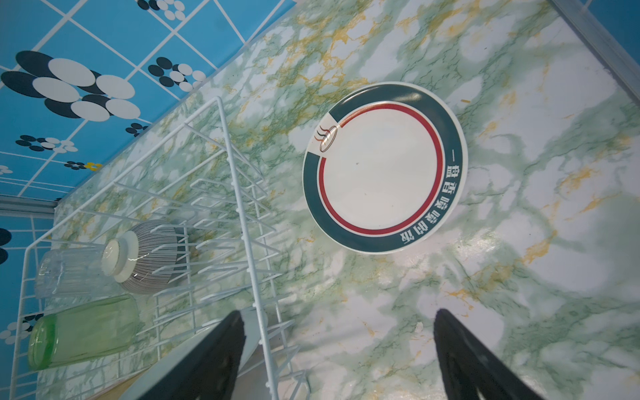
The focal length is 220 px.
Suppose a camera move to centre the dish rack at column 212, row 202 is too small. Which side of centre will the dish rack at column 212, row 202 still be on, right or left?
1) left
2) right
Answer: 1)
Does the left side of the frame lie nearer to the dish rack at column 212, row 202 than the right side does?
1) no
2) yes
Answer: 2)
